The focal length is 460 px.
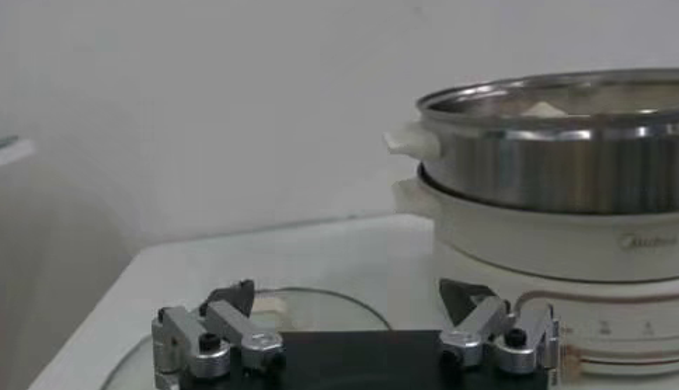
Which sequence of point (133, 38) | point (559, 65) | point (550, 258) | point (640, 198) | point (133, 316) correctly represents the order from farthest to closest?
point (559, 65) > point (133, 38) > point (133, 316) > point (550, 258) > point (640, 198)

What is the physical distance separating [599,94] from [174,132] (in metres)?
0.598

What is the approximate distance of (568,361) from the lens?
370mm

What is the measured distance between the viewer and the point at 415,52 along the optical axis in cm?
71.6

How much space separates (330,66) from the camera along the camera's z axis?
2.340ft

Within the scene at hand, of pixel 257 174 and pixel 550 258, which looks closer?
pixel 550 258

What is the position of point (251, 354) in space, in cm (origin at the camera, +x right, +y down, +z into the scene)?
(-3.0, 5.4, 15.7)

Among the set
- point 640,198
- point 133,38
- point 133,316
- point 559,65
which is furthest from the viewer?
point 559,65

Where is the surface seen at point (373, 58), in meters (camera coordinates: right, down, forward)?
(0.053, -0.213, 0.714)

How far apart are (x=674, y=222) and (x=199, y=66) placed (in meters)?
0.624

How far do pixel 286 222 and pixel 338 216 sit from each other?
3.50 inches

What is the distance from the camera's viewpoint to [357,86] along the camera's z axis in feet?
2.380

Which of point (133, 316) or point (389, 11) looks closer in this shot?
point (133, 316)

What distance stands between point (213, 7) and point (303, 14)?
135 mm

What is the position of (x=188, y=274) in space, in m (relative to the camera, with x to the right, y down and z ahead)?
(-0.216, 0.113, 0.654)

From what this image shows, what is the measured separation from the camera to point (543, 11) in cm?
71.0

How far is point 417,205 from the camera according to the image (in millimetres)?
457

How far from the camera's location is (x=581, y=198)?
33.2 centimetres

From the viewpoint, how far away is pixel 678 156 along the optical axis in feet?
1.017

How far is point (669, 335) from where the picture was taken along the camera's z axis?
356 millimetres

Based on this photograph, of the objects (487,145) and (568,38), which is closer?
(487,145)

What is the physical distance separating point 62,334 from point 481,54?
87.6 cm

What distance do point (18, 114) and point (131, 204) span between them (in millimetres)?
221
